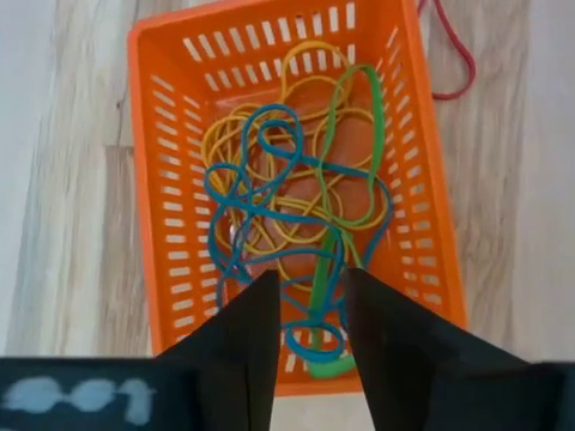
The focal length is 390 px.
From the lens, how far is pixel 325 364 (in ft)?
0.46

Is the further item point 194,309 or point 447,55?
point 447,55

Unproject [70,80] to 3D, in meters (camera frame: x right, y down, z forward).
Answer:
(-0.130, -0.080, 0.228)

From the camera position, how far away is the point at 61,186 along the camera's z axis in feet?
0.73

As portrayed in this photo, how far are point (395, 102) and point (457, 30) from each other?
0.225ft

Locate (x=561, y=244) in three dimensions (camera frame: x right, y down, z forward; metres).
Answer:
(0.126, 0.014, 0.180)

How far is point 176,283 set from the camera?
16.1 cm

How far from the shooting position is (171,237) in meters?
0.16

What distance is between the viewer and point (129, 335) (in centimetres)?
20.9

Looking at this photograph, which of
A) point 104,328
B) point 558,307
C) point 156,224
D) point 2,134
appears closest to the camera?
point 156,224

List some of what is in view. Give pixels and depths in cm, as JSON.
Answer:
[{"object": "bin", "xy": [290, 205], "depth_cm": 19.2}]

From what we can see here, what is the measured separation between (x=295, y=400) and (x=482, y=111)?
169 millimetres

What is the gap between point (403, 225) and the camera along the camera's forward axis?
0.17 m

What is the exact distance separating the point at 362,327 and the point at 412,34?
4.30 inches

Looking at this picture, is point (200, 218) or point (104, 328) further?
point (104, 328)

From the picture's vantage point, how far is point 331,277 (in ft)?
0.61

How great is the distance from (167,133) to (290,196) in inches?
2.61

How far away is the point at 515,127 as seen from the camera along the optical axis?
0.613ft
